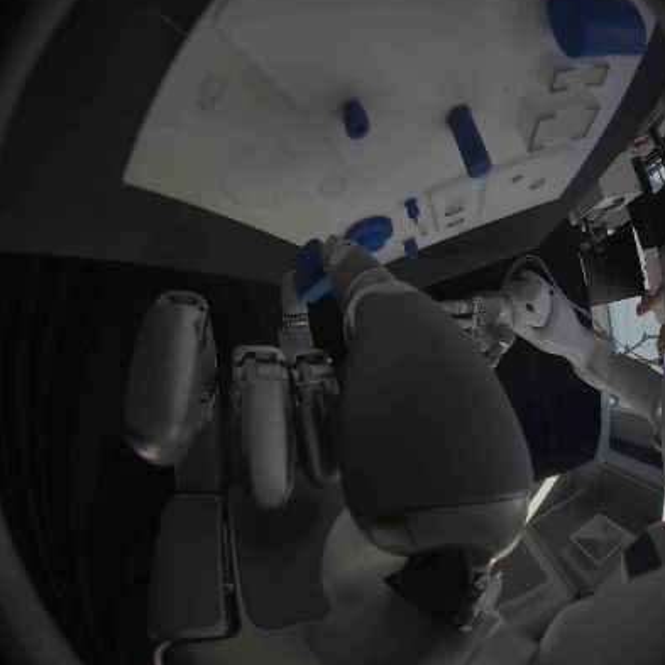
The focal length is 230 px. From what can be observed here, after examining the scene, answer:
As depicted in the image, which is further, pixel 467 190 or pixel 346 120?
pixel 467 190

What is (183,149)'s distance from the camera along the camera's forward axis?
4.25 inches

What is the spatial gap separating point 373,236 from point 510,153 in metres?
0.172

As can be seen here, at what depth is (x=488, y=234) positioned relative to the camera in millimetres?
368

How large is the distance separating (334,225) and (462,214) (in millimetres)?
175

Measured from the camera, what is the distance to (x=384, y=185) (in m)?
0.196

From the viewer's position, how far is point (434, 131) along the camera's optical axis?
12.1 centimetres

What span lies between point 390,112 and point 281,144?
0.073 m

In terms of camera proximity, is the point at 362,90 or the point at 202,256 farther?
the point at 202,256

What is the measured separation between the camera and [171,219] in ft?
0.542

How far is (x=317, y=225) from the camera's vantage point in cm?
23.9

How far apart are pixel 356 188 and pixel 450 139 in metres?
0.092

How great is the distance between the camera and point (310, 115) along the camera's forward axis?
0.102 meters

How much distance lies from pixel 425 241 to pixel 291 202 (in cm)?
25.1

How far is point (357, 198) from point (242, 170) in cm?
11.4

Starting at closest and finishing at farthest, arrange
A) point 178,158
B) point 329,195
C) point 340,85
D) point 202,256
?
point 340,85 → point 178,158 → point 329,195 → point 202,256

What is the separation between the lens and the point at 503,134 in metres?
0.134

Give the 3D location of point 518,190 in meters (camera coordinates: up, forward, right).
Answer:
(0.146, 0.208, 0.237)

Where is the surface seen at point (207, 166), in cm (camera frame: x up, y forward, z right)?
(9.1, 12.8, -8.8)

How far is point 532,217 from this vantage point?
12.21 inches

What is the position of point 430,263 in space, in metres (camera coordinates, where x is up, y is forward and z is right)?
(0.130, 0.490, 0.229)

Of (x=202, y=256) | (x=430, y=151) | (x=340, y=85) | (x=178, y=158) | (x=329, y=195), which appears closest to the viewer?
(x=340, y=85)

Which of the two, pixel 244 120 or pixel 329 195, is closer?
pixel 244 120
